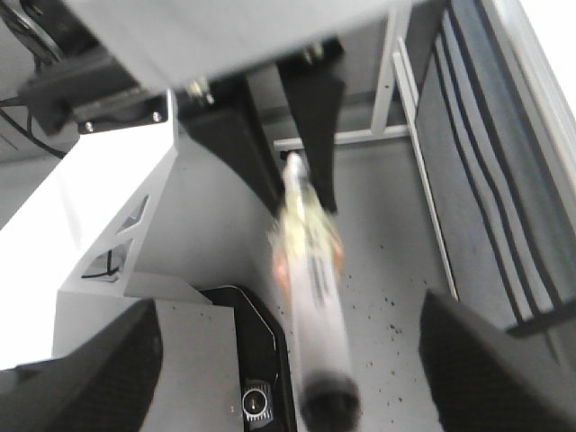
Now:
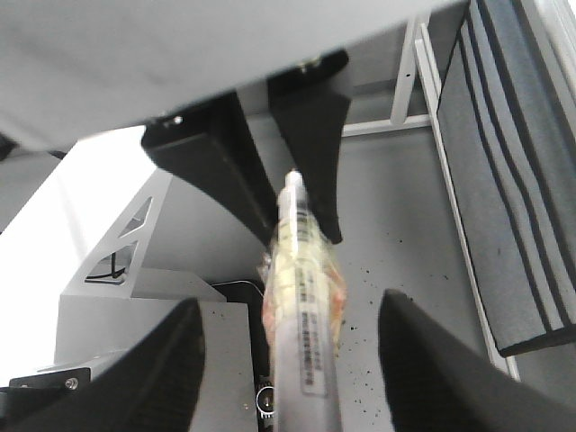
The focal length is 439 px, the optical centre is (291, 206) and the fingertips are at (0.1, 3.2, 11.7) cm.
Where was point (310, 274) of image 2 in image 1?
[315, 231]
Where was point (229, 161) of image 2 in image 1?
[248, 134]
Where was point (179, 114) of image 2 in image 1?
[212, 94]
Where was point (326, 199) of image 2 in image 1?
[325, 174]
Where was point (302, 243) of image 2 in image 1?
[307, 208]
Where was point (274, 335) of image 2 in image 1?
[288, 275]
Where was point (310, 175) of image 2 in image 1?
[313, 151]
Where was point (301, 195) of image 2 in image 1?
[302, 171]
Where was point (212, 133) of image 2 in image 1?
[236, 108]
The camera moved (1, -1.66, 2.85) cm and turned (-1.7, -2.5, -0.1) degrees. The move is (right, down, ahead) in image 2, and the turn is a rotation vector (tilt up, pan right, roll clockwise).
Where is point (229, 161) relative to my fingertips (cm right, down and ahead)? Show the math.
In image 1: (248, 134)
Lens distortion: small
With the camera's turn undone = (248, 134) rotated by (1.7, 2.5, 0.1) degrees = (267, 121)
Disparity in y = 121 − 161 = -40 px
Pixels from centre = 121 − 206 = -85 px
Depth = (focal length × move down − pixels from centre × move ahead) / disparity = (439 × (-1.66) − (-85) × 2.85) / (-40) = (-728.74 − (-242.25)) / (-40) = -486.49 / (-40) = 12.2 cm
Right of the camera = (x − centre x) × depth / focal length = (229 − 291) × 12.2 / 439 = -1.7 cm
Down from the camera = (y − centre y) × depth / focal length = (161 − 206) × 12.2 / 439 = -1.3 cm
Offset = (right, down, depth) − fingertips = (-1.7, -1.3, 12.2) − (0.1, 3.2, 11.7) = (-1.8, -4.5, 0.5) cm
Is that point where the fingertips would close? no
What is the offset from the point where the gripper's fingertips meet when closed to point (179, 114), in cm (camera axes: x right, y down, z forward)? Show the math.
In image 1: (212, 94)
Lens distortion: small
With the camera's turn undone = (212, 94) rotated by (1.7, 2.5, 0.1) degrees = (231, 81)
Disparity in x = 231 − 179 = 52 px
Pixels from centre = 231 − 291 = -60 px
Depth = (focal length × move right − pixels from centre × move ahead) / disparity = (439 × 1 − (-60) × 2.85) / 52 = (439 − (-171)) / 52 = 610 / 52 = 11.7 cm
Right of the camera = (x − centre x) × depth / focal length = (179 − 291) × 11.7 / 439 = -3.0 cm
Down from the camera = (y − centre y) × depth / focal length = (114 − 206) × 11.7 / 439 = -2.5 cm
Offset = (right, down, depth) − fingertips = (-3.0, -2.5, 11.7) − (0.1, 3.2, 11.7) = (-3.1, -5.7, 0.0) cm
Is that point where the fingertips would close? no
